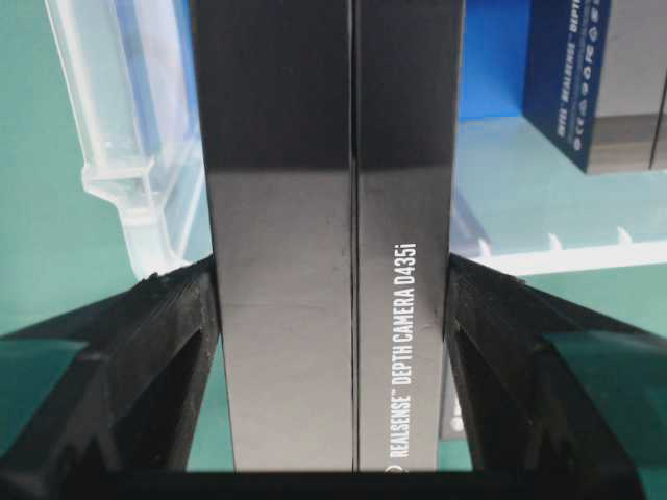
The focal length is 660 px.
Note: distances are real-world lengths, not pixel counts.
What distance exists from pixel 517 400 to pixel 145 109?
184mm

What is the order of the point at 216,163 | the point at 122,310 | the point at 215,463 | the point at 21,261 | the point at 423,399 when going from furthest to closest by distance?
the point at 215,463
the point at 21,261
the point at 423,399
the point at 216,163
the point at 122,310

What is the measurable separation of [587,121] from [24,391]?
0.907 ft

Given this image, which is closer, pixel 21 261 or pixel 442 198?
pixel 442 198

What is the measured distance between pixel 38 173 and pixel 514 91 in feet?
0.95

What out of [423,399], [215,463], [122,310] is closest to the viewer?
[122,310]

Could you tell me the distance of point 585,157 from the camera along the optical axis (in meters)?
0.31

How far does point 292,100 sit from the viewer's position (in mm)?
136

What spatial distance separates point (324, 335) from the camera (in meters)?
0.16

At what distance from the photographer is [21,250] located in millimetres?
432

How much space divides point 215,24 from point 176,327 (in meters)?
0.06

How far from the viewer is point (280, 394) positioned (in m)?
0.16

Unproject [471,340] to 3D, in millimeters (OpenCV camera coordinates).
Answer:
(30, 19, 135)

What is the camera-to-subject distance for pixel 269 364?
0.522 feet

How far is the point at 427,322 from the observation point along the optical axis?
156mm

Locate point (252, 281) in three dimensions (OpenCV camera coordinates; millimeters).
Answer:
(-16, 8, 151)

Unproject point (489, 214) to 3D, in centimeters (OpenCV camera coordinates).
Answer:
(7.6, -1.5, 30.6)

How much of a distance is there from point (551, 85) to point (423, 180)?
0.749 feet

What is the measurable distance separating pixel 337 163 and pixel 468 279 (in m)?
0.04

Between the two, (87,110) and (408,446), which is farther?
(87,110)

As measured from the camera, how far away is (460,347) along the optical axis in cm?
14.3

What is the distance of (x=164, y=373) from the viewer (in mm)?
137

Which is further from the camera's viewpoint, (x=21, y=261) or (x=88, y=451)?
(x=21, y=261)
